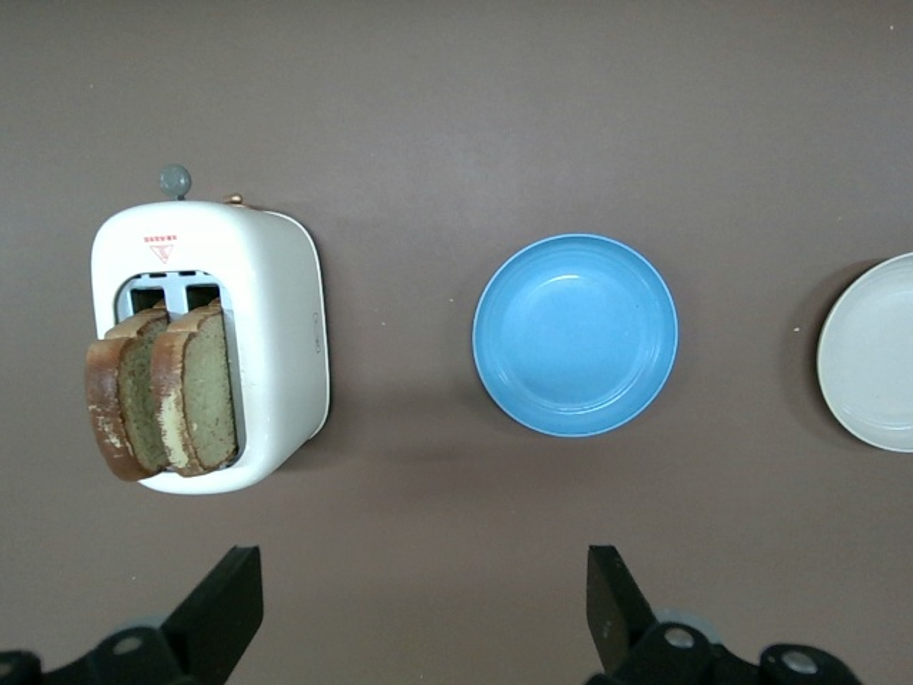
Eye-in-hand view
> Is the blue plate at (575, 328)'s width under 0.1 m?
no
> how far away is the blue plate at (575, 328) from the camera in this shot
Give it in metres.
approx. 0.552 m
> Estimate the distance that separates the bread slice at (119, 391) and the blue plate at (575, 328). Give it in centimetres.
approx. 39.1 cm
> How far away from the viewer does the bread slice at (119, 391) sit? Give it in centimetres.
approx. 34.1 cm
